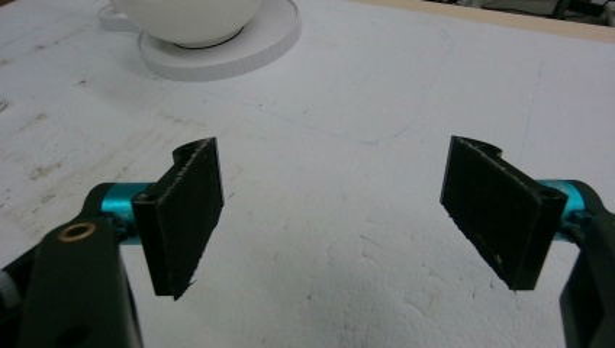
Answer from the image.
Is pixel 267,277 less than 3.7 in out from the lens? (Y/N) N
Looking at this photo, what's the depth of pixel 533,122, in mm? 214
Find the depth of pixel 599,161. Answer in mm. 189
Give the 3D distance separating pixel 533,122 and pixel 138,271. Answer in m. 0.265
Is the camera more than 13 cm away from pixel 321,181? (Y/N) Y
